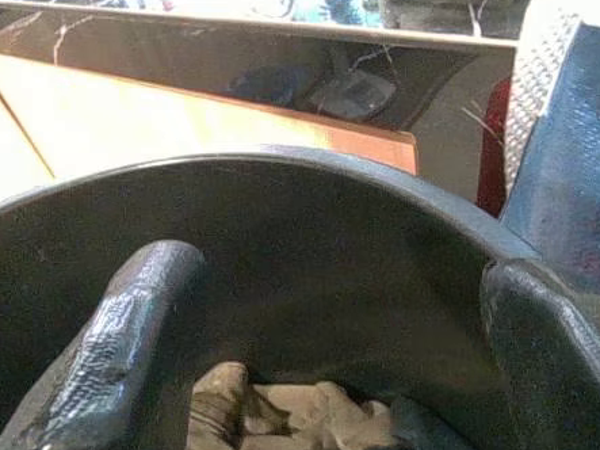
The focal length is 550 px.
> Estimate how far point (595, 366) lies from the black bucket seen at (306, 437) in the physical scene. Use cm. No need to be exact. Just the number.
23
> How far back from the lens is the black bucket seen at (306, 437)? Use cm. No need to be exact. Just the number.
27
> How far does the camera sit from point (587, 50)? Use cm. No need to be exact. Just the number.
27
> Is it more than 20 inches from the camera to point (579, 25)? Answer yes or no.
No.
